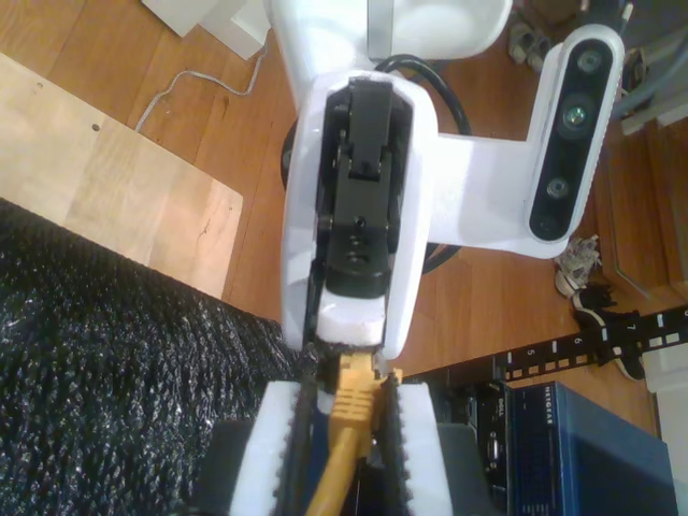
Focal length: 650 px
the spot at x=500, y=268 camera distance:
256.5 centimeters
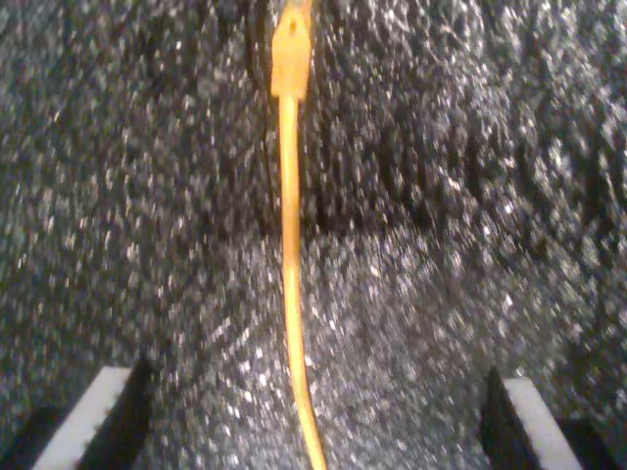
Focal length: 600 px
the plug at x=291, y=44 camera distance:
18.3 centimeters
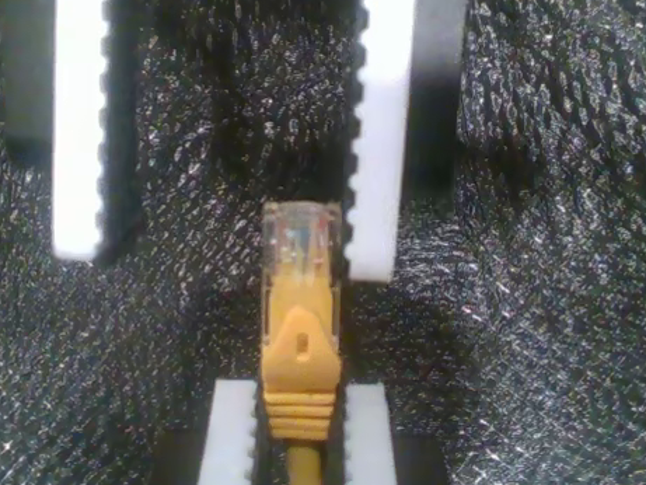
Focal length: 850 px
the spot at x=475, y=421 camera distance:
38.9 centimeters
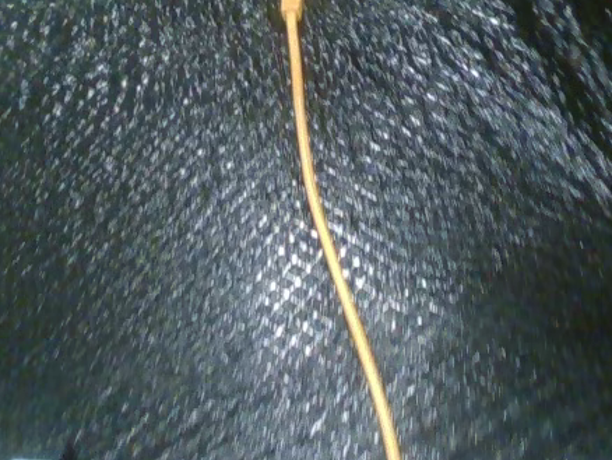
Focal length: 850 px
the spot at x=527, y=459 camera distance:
39.4 centimeters
